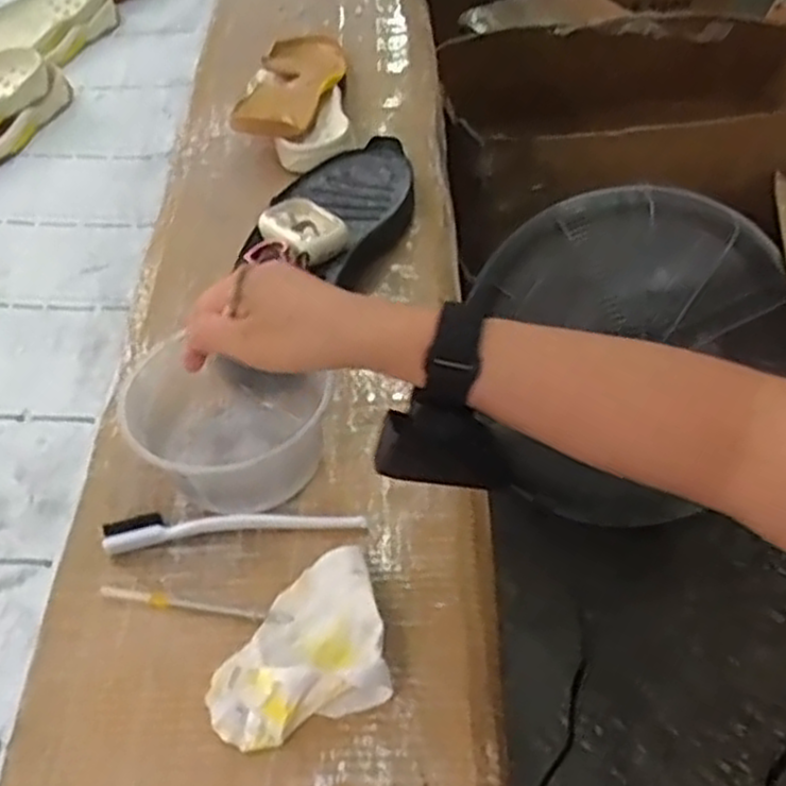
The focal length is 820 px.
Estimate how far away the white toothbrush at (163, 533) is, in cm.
54.2
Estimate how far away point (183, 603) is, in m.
0.502
